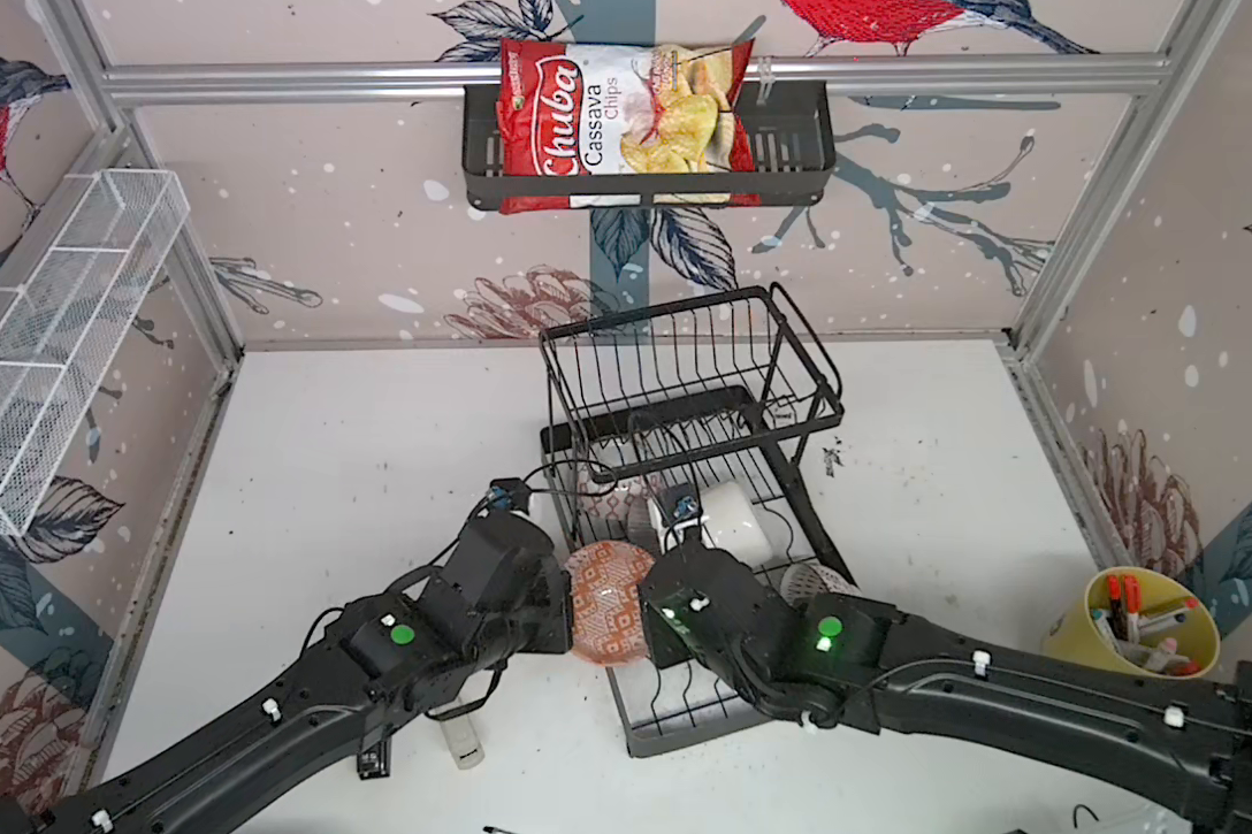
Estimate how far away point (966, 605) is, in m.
0.96
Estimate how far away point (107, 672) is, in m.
0.97
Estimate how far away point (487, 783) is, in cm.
84.4
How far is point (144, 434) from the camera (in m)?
1.17
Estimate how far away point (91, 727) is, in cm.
92.8
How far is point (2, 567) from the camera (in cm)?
81.3
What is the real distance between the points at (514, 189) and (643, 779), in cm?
63.4
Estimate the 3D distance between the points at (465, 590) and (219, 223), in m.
0.75
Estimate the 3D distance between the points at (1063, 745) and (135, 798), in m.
0.50
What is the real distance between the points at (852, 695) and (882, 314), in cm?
85.0
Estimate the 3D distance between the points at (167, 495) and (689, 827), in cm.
78.9
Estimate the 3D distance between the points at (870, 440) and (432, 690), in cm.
75.3
